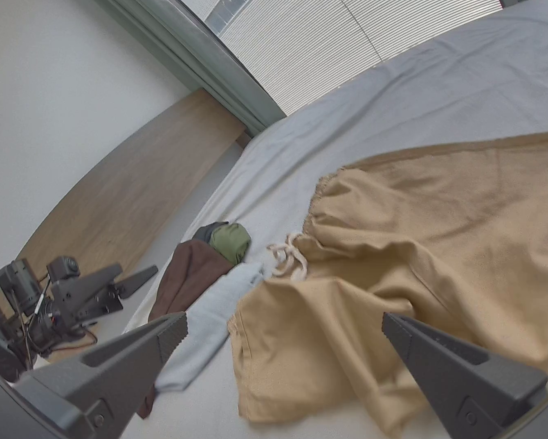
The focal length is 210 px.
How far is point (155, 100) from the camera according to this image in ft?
3.290

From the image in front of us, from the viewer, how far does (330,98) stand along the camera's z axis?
2.643ft

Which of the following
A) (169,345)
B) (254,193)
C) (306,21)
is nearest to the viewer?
(169,345)

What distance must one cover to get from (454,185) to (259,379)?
298 millimetres

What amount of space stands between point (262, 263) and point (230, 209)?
1.066 feet

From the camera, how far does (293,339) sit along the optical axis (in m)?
0.192

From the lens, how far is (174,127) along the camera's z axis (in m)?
0.984

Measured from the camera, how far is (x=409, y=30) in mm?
642

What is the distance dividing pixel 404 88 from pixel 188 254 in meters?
0.662

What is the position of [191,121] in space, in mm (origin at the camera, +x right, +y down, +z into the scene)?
(-459, -530, 1054)

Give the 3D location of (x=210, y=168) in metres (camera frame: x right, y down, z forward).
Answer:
(-0.331, -0.265, 1.066)

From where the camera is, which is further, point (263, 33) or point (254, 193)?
point (263, 33)

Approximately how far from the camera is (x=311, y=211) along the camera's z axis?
0.320m

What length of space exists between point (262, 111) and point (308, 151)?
0.779 m

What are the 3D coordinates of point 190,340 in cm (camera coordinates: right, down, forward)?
(-14.1, 20.4, 31.9)

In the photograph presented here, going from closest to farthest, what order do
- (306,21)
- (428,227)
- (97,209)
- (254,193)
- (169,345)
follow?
(169,345) → (428,227) → (254,193) → (97,209) → (306,21)

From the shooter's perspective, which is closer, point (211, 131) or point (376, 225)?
point (376, 225)

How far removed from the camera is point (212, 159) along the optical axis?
108.6 centimetres

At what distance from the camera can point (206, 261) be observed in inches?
17.46

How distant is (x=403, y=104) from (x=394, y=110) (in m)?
0.024

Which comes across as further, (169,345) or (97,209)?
(97,209)

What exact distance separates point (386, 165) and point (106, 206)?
937mm

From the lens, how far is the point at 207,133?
43.39 inches
